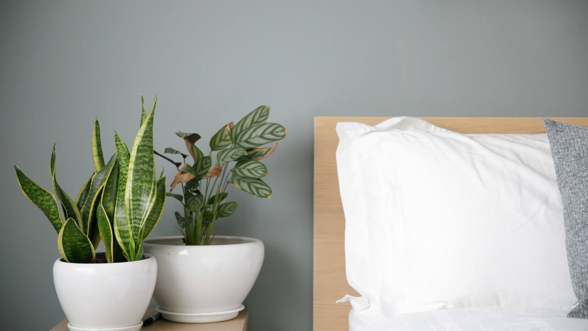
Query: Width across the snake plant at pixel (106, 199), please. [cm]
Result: 26.8 centimetres
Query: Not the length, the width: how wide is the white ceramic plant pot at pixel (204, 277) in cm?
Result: 24.5 centimetres
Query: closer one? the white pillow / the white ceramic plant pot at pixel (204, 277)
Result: the white pillow
